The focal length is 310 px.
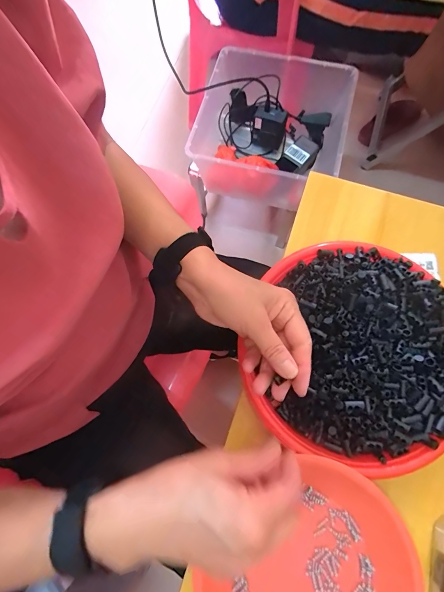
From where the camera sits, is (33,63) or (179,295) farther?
(179,295)

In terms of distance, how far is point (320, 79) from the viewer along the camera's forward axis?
69.1 centimetres

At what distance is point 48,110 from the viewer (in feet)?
0.72

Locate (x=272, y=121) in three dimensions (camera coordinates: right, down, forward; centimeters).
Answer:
(11.3, -39.4, 71.3)

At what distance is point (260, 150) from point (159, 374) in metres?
0.59

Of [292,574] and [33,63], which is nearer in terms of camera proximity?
[33,63]

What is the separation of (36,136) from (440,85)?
108.3cm

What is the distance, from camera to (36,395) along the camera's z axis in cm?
30.0

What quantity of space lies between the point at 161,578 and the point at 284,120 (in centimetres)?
120.2

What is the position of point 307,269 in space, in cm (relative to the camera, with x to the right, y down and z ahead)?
(9.4, -3.0, 35.0)

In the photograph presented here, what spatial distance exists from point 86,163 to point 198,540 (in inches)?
11.07

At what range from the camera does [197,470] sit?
220 mm

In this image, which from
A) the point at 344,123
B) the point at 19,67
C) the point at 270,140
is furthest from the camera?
the point at 270,140

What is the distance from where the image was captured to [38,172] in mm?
230

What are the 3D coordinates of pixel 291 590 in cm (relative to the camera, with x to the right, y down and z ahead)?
(6.4, 27.6, 29.1)

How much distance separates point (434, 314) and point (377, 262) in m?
0.08

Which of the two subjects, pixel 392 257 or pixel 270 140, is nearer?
pixel 392 257

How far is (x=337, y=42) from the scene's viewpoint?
30.25 inches

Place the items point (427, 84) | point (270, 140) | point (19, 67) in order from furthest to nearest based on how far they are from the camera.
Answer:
point (427, 84), point (270, 140), point (19, 67)

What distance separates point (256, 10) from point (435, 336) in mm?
768

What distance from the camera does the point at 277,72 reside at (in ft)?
2.26

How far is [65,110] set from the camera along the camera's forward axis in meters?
0.23

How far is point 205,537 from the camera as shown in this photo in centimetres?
19.8
